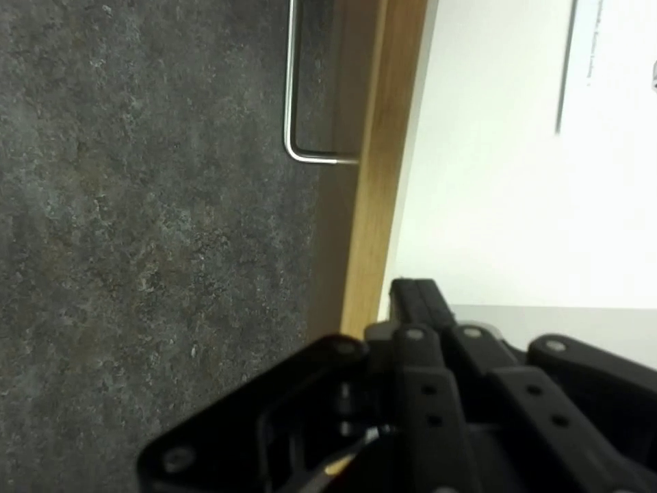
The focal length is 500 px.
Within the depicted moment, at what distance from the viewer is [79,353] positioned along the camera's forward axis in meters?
1.279

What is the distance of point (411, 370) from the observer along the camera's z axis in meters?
0.105

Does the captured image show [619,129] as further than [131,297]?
No

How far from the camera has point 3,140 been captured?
3.329 ft

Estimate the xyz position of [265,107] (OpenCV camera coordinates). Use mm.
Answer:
(-130, -289, 1038)

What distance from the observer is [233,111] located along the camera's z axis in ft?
3.400

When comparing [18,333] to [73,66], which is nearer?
[73,66]

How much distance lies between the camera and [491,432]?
96mm

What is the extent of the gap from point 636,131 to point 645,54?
0.155 ft

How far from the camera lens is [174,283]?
121.1cm

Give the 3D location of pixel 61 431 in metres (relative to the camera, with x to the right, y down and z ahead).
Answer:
(-0.751, 0.522, 1.400)

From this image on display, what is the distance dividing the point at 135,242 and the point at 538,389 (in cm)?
116.1

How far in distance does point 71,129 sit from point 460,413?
1.112m

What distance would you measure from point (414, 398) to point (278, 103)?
1.004 meters

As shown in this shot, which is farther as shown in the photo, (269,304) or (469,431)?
(269,304)

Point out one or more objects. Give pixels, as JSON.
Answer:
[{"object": "metal handle", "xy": [289, 90]}]

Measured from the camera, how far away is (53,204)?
3.572 feet

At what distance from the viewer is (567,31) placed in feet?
0.979
